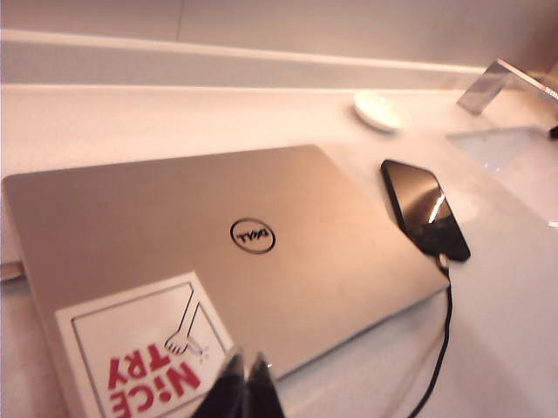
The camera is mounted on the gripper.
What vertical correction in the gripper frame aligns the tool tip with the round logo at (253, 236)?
down 10.6 centimetres
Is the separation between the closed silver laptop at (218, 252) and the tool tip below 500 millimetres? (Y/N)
Y
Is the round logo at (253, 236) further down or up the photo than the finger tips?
up
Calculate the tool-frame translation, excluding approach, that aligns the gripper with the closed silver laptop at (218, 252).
left 4.7 centimetres and down 10.3 centimetres
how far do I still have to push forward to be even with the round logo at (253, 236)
22.2 centimetres
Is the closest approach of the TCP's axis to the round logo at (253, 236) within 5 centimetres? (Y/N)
N
